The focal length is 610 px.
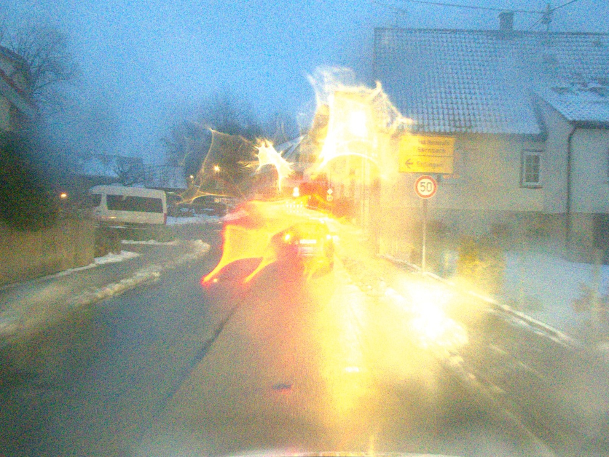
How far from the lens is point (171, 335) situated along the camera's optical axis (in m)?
8.44

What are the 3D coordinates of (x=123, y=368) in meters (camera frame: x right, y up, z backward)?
(-1.92, -1.41, -6.57)

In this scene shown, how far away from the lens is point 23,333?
882 centimetres

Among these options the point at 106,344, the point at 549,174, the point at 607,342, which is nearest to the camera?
the point at 607,342

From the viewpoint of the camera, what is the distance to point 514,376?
6.07 metres

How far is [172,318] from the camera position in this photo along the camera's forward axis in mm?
9767

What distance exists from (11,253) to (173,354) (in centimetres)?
679

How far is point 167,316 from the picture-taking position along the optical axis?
9.85 metres

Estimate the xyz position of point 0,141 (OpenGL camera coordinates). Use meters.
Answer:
(-5.84, 1.59, -11.95)

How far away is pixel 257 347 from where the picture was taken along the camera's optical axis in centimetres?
758

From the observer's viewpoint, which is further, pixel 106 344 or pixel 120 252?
pixel 120 252

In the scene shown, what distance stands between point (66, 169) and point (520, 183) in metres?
17.0

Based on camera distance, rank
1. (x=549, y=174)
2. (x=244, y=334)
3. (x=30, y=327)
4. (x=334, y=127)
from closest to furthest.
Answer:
(x=244, y=334) → (x=30, y=327) → (x=549, y=174) → (x=334, y=127)

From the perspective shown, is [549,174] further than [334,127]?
No

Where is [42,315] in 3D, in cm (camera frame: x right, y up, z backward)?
(-399, -126, -948)

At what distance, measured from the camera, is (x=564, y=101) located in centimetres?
2220

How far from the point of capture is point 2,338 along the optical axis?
8.05m

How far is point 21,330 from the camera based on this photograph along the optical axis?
8603mm

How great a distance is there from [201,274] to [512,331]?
33.5 ft

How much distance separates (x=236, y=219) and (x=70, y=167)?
46081mm

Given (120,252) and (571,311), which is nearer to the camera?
(571,311)

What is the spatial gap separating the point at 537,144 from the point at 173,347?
20.1m

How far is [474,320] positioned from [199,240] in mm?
25028
